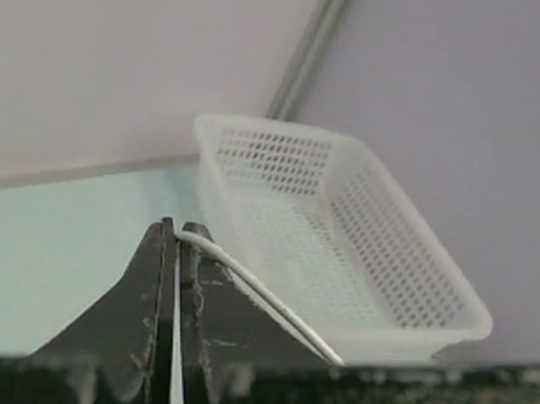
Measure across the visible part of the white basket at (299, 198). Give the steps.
True size ≈ 38.0 cm
Opposite edges: (206, 115), (454, 343)
Size in the image = √((454 − 206)² + (343 − 115)²) = 337 px
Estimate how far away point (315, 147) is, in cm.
92.3
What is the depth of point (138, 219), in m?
0.814
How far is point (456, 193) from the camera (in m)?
0.830
